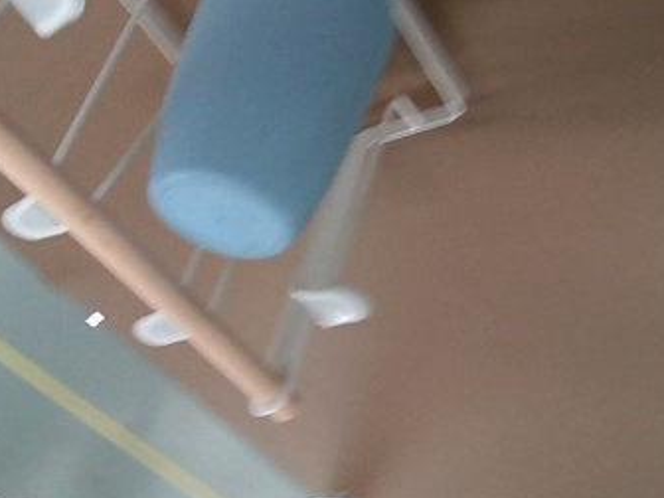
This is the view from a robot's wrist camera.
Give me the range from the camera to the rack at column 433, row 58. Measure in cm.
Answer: The depth is 37.6 cm.
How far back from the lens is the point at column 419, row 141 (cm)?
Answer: That's 42.5 cm.
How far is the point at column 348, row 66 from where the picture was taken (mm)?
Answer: Maybe 298 mm.
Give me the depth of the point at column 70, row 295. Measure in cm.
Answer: Roughly 65.5 cm.
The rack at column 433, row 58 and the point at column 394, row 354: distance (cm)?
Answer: It comes to 29.4 cm.
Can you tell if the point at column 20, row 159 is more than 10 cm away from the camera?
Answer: yes
